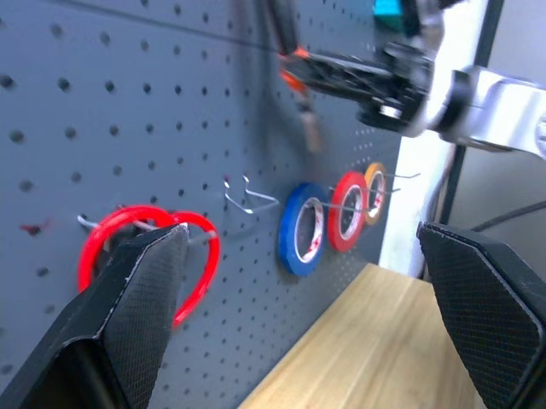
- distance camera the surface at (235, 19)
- 25.3 centimetres.
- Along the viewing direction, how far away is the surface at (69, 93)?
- 17.0 centimetres.
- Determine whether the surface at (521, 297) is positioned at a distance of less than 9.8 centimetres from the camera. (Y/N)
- Y.
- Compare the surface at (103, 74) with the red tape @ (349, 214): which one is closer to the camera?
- The surface at (103, 74).
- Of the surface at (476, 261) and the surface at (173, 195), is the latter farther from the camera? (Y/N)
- Y.
